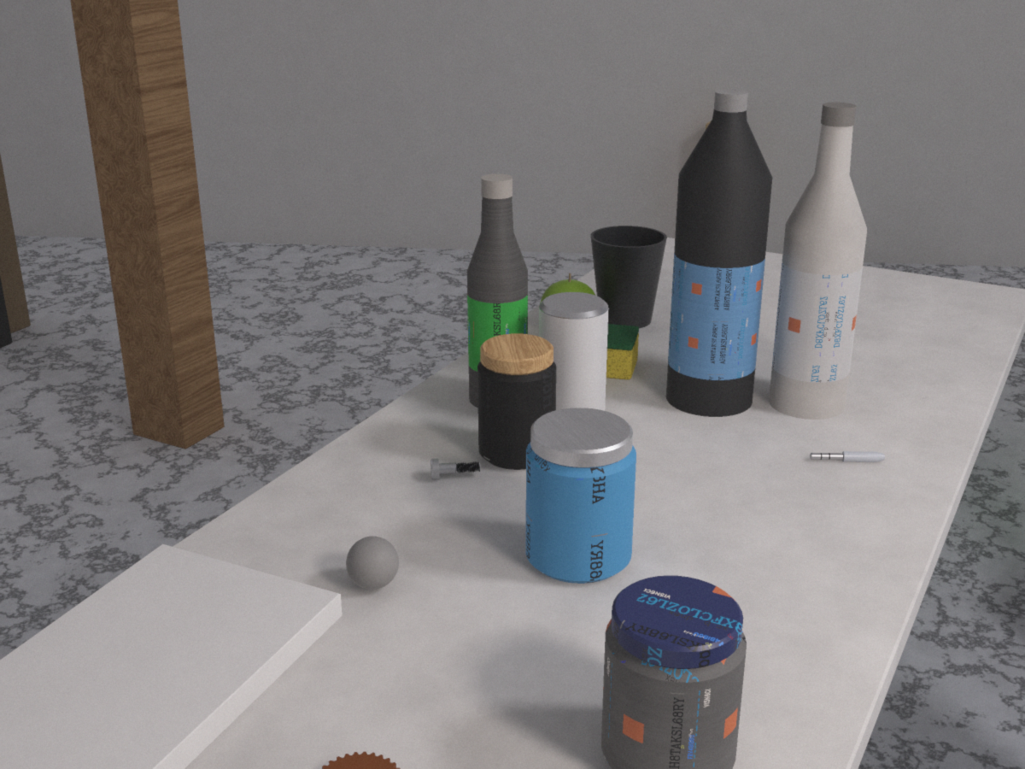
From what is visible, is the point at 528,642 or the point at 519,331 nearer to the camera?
the point at 528,642

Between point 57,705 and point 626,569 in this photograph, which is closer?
point 57,705

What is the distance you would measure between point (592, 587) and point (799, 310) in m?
0.39

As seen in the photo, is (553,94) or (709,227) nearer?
(709,227)

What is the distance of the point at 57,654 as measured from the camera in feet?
2.57

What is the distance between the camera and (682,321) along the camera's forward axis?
114.7 cm

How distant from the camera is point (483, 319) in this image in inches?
45.11

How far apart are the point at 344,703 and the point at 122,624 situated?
173 millimetres

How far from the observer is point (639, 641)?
656 millimetres

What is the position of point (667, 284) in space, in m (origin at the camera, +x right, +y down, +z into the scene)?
(0.204, -0.132, 1.543)

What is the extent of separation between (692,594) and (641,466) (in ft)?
1.25

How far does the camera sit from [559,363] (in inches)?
43.73

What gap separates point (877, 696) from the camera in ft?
2.55

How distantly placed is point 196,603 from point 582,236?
357.7 cm

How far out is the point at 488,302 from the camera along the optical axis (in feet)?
3.73

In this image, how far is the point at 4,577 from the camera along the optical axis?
2.36m

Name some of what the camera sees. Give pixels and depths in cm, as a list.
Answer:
- cup [628,271]: 135.2 cm
- plug [850,456]: 107.4 cm

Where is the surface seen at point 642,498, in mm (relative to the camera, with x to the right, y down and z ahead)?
(113, 99, 1018)
